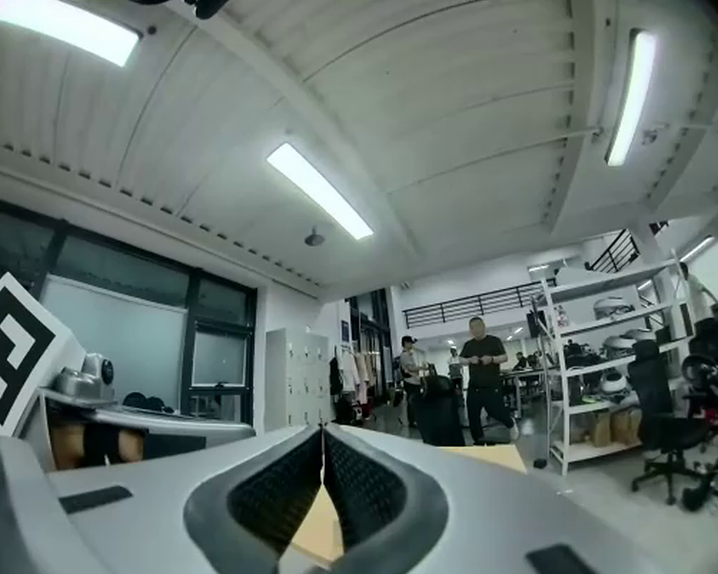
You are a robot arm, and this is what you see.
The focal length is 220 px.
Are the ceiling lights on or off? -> The ceiling lights are on.
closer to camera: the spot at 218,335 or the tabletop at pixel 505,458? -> The tabletop at pixel 505,458.
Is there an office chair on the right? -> Yes, a black office chair stands on the right.
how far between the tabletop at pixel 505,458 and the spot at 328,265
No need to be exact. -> Roughly 3.0 m.
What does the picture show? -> A wide-angle view past a grey gripper into a bright workshop or office with people, white lockers, metal shelves and a railed upper level.
